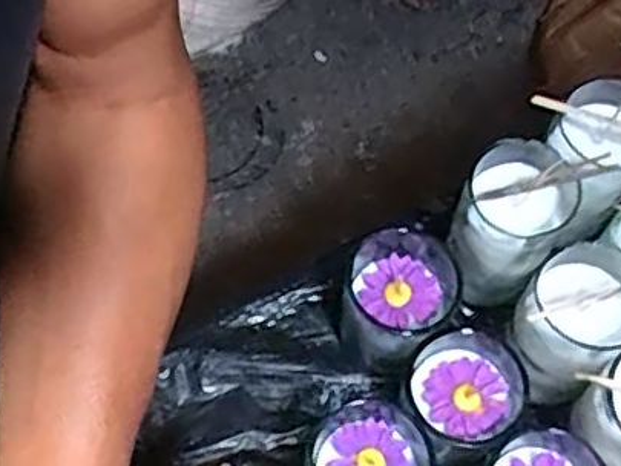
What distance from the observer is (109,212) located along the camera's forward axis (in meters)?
0.387

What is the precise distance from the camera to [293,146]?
1512 mm

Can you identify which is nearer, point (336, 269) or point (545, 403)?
point (545, 403)

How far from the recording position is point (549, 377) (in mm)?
544

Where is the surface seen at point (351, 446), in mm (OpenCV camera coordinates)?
(25, 127, 520)

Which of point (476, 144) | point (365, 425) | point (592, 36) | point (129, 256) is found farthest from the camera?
point (476, 144)

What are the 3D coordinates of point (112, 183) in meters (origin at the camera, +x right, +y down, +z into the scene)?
(-0.088, -0.022, 0.387)

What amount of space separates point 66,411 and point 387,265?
248 millimetres

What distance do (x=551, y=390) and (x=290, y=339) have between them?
7.03 inches

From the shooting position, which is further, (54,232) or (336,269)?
(336,269)

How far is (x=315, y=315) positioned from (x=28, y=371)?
0.860ft

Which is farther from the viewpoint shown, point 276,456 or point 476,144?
point 476,144

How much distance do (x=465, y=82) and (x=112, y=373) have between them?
1276mm

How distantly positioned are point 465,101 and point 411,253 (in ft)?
3.399

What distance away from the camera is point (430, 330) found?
535mm

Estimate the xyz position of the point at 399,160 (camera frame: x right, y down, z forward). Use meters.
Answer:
(0.156, -0.128, 1.538)

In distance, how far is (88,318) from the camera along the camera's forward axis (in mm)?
387

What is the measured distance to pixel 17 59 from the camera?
32.0cm

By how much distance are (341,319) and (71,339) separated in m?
0.260

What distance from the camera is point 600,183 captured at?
55.5cm

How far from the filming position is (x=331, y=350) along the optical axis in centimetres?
61.0

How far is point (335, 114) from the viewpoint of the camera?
153.8cm

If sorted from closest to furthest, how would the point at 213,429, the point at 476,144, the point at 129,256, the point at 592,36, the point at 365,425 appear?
the point at 129,256 → the point at 365,425 → the point at 213,429 → the point at 592,36 → the point at 476,144
